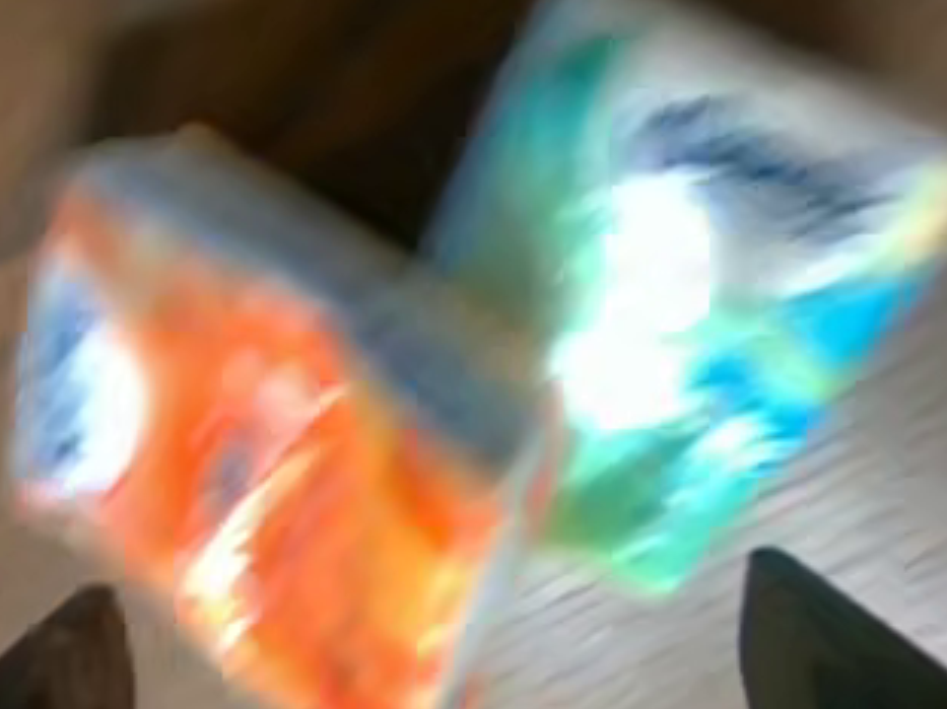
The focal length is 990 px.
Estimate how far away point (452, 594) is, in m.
0.106
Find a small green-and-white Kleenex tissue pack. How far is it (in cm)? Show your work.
Position in the image: (711, 208)
Opposite edges: (564, 465), (791, 52)
Size in the image = sqrt((791 - 564)**2 + (465 - 52)**2) = 471 px
Real size ~ 5.7 cm
Distance from the camera = focal length * real size / size in the image = 990 * 5.7 / 471 = 12.0 cm
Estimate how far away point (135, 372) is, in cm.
12.3
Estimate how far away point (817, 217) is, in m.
0.112
